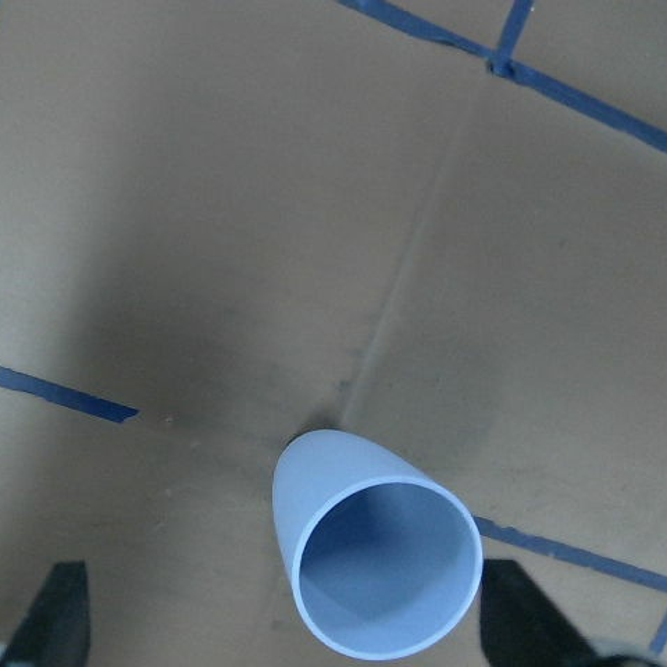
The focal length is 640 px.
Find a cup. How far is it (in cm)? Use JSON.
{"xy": [381, 548], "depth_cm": 32.7}
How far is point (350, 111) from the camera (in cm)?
33.1
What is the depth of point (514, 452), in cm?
37.2
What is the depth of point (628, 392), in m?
0.374
